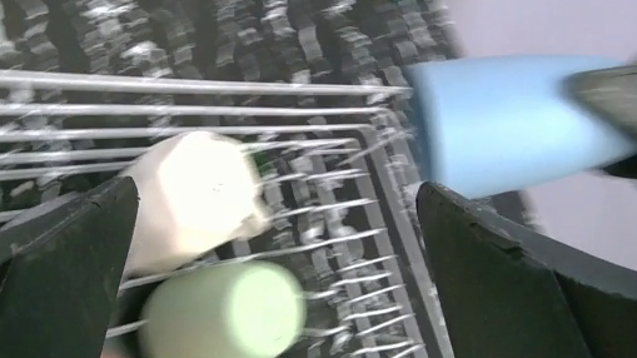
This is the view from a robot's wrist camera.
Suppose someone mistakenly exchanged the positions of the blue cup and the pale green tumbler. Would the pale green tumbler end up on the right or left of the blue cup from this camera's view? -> right
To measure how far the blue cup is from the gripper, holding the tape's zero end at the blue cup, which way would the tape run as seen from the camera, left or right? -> left
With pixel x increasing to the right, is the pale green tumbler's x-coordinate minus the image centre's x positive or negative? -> negative
